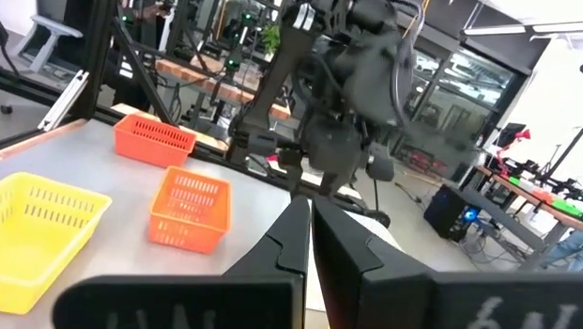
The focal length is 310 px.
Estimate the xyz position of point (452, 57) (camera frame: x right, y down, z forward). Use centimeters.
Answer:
(178.3, -118.0, 336.9)

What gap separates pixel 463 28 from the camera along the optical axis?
3.34m

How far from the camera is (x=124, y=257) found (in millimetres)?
346

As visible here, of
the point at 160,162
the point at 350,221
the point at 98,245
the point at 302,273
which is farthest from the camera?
the point at 160,162

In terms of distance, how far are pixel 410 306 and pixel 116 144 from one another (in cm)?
57.3

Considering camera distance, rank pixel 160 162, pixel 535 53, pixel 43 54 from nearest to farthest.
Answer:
pixel 160 162 < pixel 43 54 < pixel 535 53

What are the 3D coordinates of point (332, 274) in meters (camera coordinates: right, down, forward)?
(0.011, 0.029, 0.079)

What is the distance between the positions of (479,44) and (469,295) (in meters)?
4.13

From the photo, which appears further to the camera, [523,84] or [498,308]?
[523,84]

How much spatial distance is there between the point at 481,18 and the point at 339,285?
413.1cm

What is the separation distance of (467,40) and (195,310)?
4101 mm

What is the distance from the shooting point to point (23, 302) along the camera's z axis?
255mm

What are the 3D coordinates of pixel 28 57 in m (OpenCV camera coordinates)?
(-0.713, -0.289, 0.783)

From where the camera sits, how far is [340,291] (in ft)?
0.24

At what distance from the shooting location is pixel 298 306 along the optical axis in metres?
0.03

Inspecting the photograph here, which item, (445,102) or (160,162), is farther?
(445,102)

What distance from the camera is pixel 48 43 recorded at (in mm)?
764

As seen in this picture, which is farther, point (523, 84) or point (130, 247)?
point (523, 84)

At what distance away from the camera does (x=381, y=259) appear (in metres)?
0.06

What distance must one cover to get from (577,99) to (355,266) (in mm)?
4068

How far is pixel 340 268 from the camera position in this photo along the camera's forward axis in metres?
0.07

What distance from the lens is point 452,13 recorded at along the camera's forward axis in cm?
330.3

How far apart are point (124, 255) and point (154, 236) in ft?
0.13
